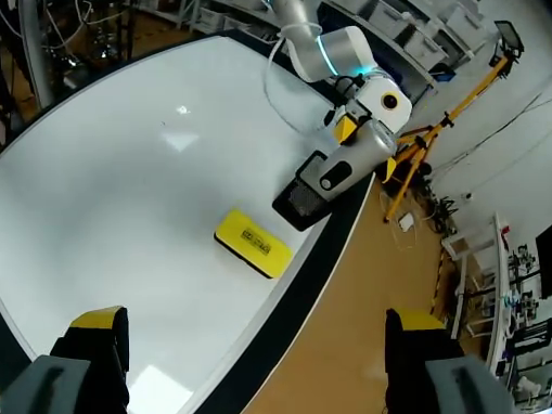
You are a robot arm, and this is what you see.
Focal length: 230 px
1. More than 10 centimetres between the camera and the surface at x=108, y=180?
Yes.
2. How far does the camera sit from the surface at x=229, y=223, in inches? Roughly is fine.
12 inches.
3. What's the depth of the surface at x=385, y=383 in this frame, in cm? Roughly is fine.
110 centimetres.
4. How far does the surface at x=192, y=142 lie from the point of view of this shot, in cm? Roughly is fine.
37 centimetres.
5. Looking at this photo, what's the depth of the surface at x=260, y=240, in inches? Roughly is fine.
13 inches.
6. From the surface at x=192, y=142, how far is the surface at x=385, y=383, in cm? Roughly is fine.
178 centimetres.
